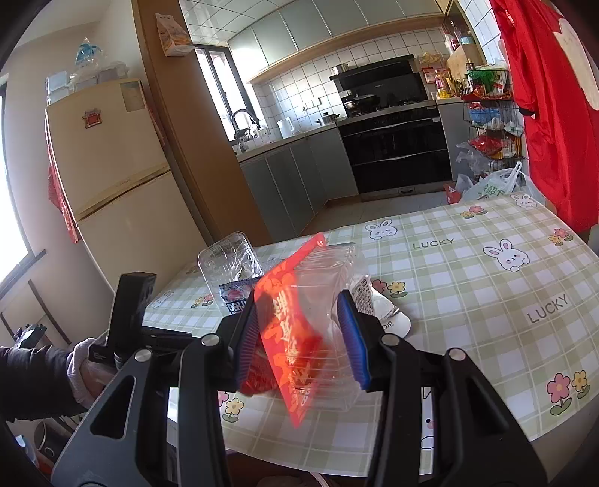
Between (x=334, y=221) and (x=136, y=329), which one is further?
(x=334, y=221)

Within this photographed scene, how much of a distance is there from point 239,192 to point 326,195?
1.290 m

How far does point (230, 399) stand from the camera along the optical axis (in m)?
0.264

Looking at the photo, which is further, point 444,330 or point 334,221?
point 334,221

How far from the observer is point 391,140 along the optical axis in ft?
5.629

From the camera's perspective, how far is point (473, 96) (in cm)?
84.8

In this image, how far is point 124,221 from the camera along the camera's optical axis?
0.658m

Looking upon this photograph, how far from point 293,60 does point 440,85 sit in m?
1.495

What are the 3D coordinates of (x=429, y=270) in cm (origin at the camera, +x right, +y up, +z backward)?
(22.9, -5.3, -36.1)

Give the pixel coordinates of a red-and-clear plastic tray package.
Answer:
(296,326)

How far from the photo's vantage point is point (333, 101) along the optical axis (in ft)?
7.222

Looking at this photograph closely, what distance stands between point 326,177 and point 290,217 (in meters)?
0.726

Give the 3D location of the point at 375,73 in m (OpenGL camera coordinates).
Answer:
(0.746, 1.646, -1.748)

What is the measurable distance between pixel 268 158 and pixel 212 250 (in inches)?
46.72

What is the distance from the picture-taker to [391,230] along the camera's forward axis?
53.4 centimetres

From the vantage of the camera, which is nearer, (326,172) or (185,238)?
(185,238)

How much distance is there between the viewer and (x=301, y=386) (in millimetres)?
129

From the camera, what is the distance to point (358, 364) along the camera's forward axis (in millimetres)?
73
